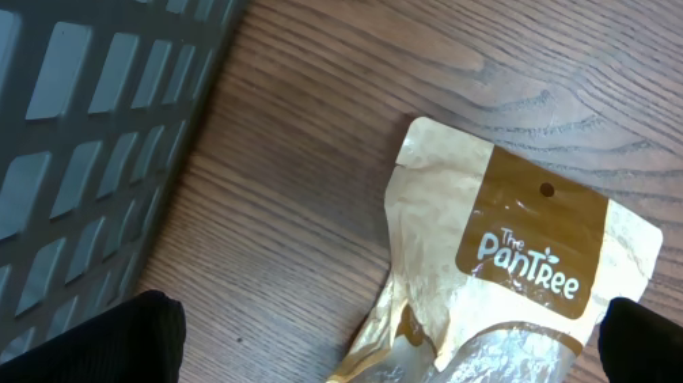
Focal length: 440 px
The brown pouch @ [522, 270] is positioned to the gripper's right.
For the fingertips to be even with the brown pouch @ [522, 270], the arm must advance 3.7 in.
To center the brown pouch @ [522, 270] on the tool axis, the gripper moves 2.5 in to the right and 2.6 in down.
